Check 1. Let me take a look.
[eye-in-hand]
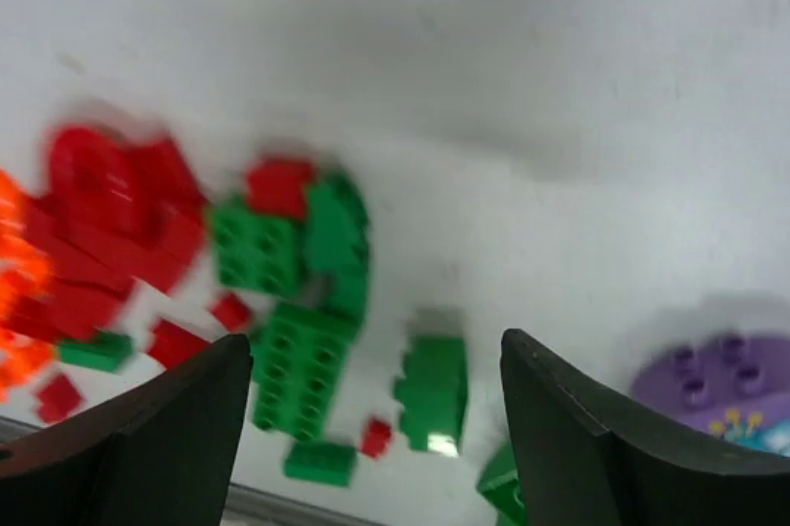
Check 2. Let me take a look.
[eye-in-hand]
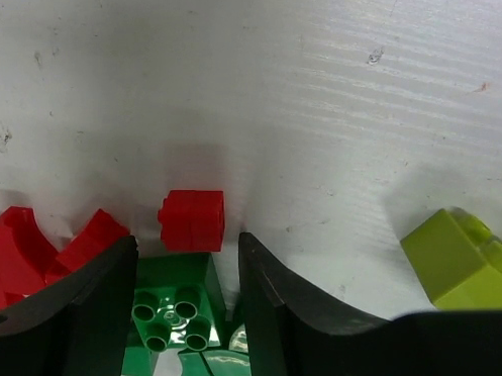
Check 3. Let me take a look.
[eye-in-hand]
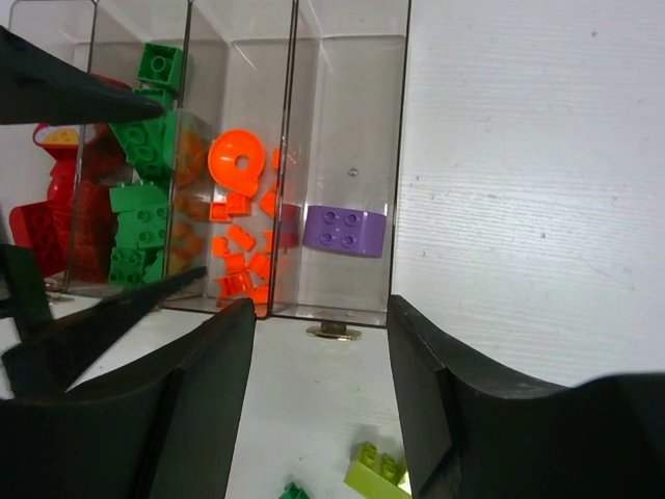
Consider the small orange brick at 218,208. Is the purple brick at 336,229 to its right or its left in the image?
right
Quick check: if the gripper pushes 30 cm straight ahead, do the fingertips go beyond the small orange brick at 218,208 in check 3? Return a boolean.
true
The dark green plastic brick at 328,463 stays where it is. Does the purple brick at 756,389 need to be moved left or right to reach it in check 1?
left
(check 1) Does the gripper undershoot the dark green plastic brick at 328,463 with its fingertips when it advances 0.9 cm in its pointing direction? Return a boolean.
true
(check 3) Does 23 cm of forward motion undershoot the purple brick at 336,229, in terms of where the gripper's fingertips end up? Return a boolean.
false
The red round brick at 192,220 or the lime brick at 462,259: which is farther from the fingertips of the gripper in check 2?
the lime brick
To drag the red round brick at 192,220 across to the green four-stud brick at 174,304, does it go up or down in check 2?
down
